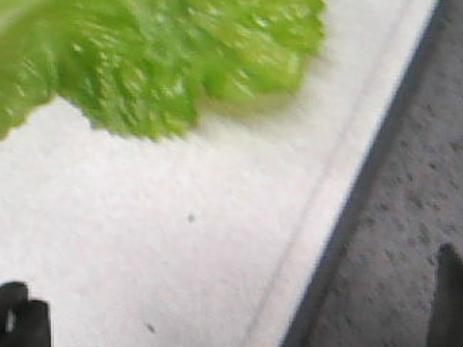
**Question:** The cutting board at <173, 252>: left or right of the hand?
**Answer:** I'm going with left.

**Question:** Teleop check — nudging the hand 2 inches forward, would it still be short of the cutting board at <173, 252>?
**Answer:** yes

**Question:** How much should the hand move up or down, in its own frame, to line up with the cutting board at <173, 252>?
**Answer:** Move 1.5 inches down.

